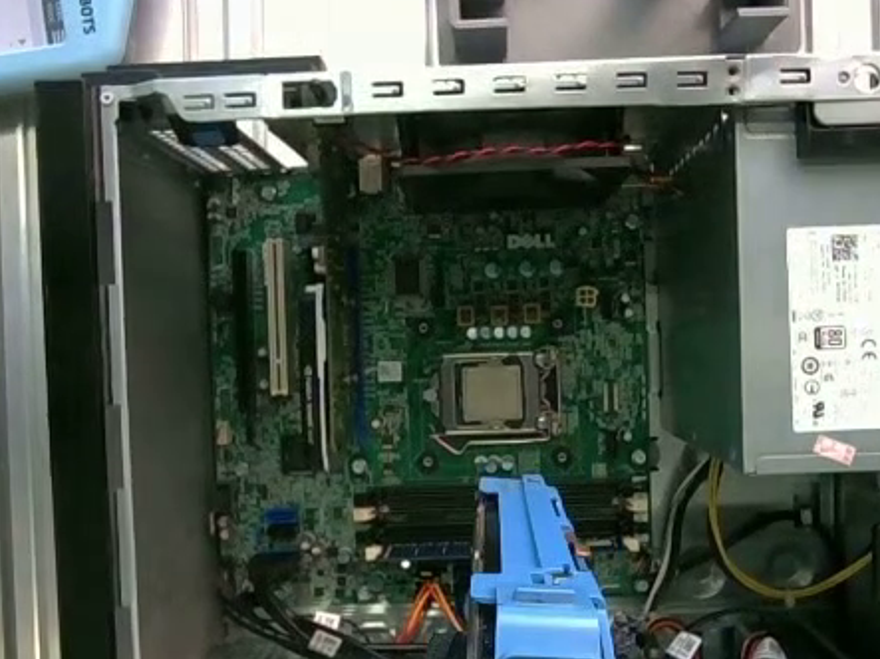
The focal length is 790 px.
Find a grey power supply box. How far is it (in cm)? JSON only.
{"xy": [807, 324], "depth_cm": 29.8}
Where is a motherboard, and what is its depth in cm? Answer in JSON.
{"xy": [404, 350], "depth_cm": 43.9}
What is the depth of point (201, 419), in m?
0.422
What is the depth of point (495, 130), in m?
0.294
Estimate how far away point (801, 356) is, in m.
0.298
